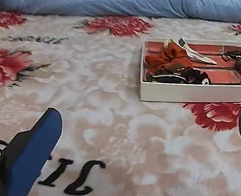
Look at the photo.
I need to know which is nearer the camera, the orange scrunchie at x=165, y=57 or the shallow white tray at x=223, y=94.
shallow white tray
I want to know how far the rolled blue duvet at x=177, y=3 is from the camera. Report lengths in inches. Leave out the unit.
32.2
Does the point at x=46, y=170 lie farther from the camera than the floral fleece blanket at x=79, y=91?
No.
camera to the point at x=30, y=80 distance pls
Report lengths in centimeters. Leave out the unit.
40.7
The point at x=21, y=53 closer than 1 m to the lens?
Yes.
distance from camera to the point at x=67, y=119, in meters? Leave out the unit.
0.314
